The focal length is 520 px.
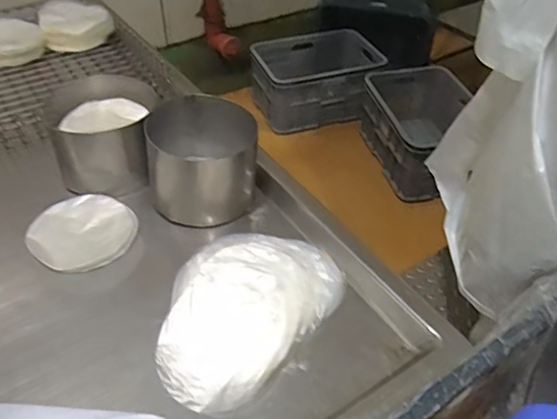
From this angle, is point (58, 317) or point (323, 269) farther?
point (323, 269)

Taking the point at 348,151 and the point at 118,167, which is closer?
the point at 118,167

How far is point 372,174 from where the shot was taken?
78.09 inches

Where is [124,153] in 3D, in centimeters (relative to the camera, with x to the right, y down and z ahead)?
(-19.6, -7.1, 66.3)

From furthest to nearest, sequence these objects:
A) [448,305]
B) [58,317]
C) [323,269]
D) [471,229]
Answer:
[448,305] > [471,229] > [323,269] > [58,317]

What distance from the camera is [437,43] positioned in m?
2.566

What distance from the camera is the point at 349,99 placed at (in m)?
2.218

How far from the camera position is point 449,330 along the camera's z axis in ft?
1.748

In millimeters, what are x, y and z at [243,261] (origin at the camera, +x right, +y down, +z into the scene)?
(-39, 58, 588)

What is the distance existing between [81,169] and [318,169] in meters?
1.523

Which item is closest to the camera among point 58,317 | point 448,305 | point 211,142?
point 58,317

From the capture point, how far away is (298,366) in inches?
20.50

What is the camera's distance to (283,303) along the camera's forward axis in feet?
1.808

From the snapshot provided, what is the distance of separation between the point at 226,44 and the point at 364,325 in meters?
2.122

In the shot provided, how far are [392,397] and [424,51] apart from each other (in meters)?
2.375

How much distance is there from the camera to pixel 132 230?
25.41 inches

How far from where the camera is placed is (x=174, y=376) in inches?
20.09

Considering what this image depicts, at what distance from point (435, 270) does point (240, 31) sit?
1627 mm

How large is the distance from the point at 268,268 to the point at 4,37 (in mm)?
691

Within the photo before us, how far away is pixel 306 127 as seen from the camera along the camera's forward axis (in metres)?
2.240

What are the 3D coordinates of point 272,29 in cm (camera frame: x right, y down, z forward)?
(-2.8, -88.9, 258.8)

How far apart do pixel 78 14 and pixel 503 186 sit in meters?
0.844
